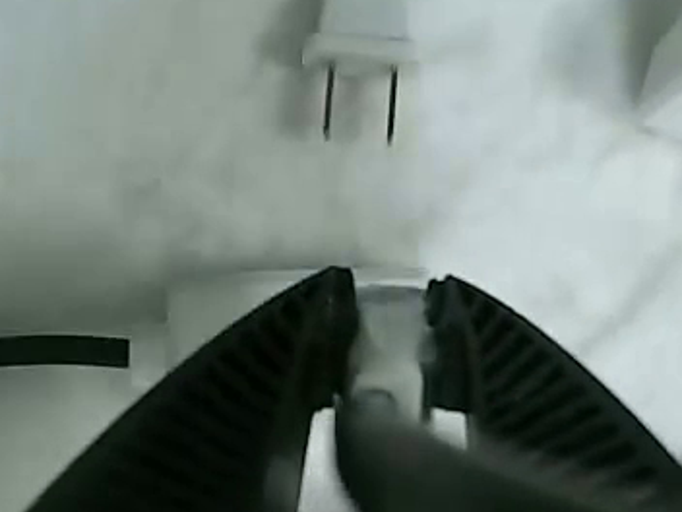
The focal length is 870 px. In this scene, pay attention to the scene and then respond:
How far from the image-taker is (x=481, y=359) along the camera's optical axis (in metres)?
0.113

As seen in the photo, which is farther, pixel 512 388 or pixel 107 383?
pixel 107 383

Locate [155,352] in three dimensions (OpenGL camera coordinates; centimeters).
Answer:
(-3.6, -1.9, -18.0)

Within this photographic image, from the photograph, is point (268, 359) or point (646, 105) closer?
point (268, 359)

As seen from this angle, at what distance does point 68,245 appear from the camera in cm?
18.1

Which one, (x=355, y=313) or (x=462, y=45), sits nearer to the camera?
(x=355, y=313)

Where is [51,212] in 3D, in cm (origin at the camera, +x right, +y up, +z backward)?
(-5.7, 0.9, -18.1)

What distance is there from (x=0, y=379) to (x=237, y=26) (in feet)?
0.274

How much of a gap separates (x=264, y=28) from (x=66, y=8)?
4.0 cm

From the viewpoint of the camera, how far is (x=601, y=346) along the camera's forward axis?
0.185 metres

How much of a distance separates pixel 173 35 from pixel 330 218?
0.050 m

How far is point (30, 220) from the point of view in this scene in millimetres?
181

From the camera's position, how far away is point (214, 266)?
0.182 metres

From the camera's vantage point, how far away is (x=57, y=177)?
181mm

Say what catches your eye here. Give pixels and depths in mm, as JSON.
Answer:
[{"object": "loose white two-prong plug", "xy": [361, 32], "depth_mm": 175}]

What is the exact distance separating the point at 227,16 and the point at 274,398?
0.341ft

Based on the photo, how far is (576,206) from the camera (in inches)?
7.33

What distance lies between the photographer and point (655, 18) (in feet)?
0.622
